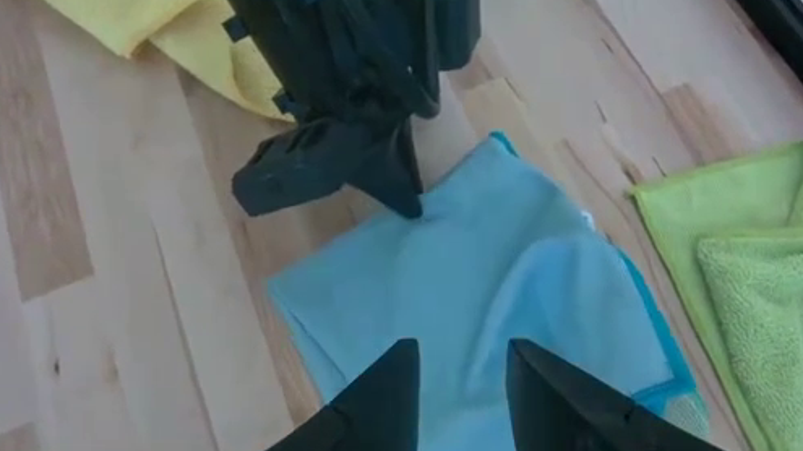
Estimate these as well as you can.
[request] how far in front of the tool tip is the light blue towel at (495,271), along the approach
[reply] 19.9cm
[request] Is the light blue towel located at the right of the gripper, in this picture? Yes or no?
[reply] yes
